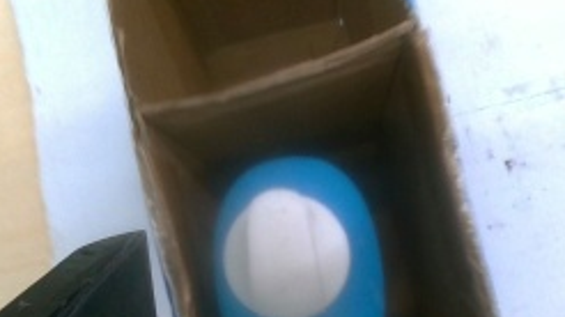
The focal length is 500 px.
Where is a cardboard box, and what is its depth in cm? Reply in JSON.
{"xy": [274, 49], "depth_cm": 33.1}
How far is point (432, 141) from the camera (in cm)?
16.8
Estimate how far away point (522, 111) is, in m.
0.322
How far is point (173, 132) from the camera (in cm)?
17.7
